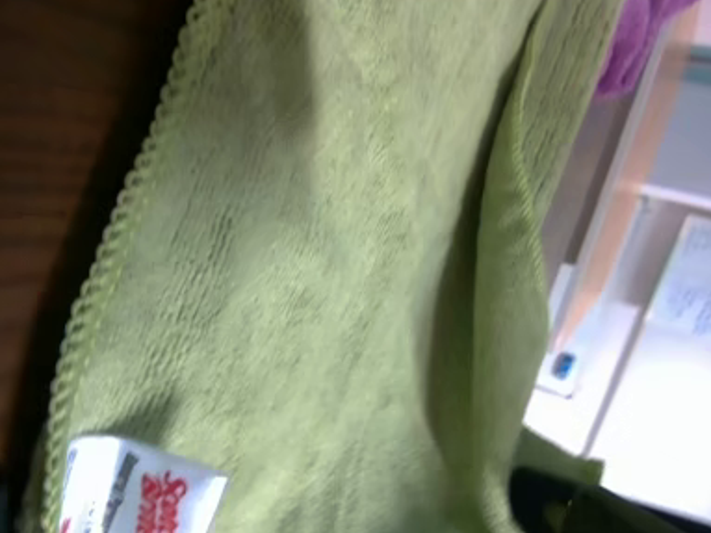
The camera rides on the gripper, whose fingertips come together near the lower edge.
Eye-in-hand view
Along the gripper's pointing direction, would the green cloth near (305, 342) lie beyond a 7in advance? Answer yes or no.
no
